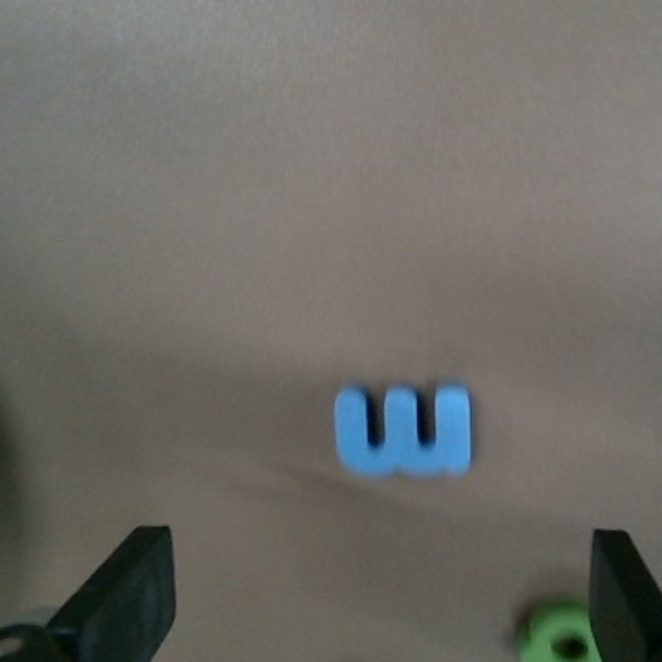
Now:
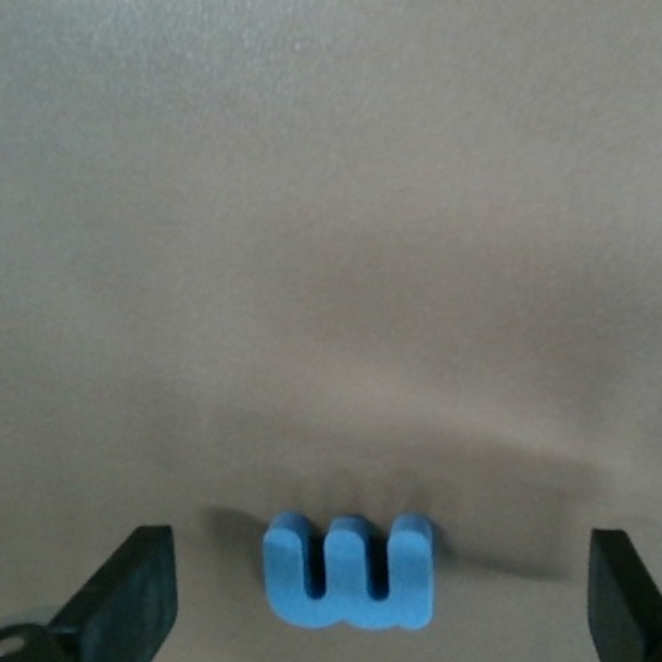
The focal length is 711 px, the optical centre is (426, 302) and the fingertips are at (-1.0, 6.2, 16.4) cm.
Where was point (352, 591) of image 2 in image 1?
[405, 444]
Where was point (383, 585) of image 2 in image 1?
[431, 437]
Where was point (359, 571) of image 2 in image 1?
[411, 426]
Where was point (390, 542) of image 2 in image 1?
[436, 400]
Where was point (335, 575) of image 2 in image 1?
[392, 430]
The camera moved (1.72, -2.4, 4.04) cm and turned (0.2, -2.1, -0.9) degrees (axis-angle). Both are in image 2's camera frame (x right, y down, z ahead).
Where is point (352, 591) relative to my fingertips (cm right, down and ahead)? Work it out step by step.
Same point in image 1: (405, 444)
Lens distortion: small
With the camera's turn undone = (405, 444) rotated by (-0.2, 2.1, 0.9) degrees = (429, 446)
Parallax in y = 446 - 591 = -145 px
Pixels from centre = 446 - 302 = 144 px
Depth = (focal length * move down - pixels from centre * move ahead) / parallax = (711 * (-2.4) - 144 * 4.04) / (-145) = (-1706.4 - 581.76) / (-145) = -2288.16 / (-145) = 15.8 cm
Right of the camera = (x - centre x) * depth / focal length = (352 - 426) * 15.8 / 711 = -1.6 cm
Down from the camera = (y - centre y) * depth / focal length = (591 - 302) * 15.8 / 711 = 6.4 cm
Offset = (right, down, depth) - fingertips = (-1.6, 6.4, 15.8) - (-1.0, 6.2, 16.4) = (-0.6, 0.2, -0.6) cm
Between the fingers? yes
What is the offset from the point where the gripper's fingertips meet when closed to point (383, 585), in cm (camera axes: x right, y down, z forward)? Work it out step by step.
Same point in image 1: (431, 437)
Lens distortion: small
With the camera's turn undone = (431, 437) rotated by (-0.2, 2.1, 0.9) degrees = (455, 440)
Parallax in y = 440 - 585 = -145 px
Pixels from centre = 440 - 302 = 138 px
Depth = (focal length * move down - pixels from centre * move ahead) / parallax = (711 * (-2.4) - 138 * 4.04) / (-145) = (-1706.4 - 557.52) / (-145) = -2263.92 / (-145) = 15.6 cm
Right of the camera = (x - centre x) * depth / focal length = (383 - 426) * 15.6 / 711 = -0.9 cm
Down from the camera = (y - centre y) * depth / focal length = (585 - 302) * 15.6 / 711 = 6.2 cm
Offset = (right, down, depth) - fingertips = (-0.9, 6.2, 15.6) - (-1.0, 6.2, 16.4) = (0.1, 0.0, -0.8) cm
Between the fingers? yes
